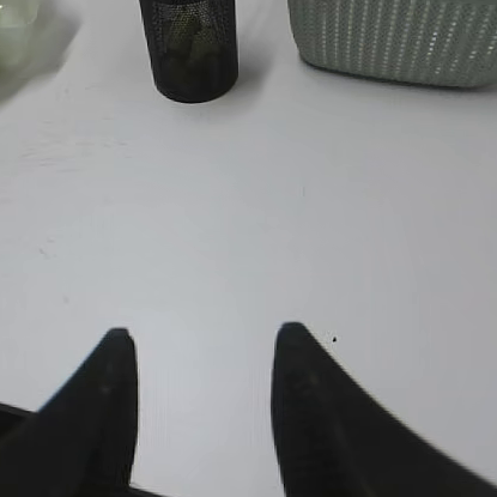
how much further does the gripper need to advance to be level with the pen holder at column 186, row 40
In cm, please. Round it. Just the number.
39

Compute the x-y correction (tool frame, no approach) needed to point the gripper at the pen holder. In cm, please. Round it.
1 left, 3 up

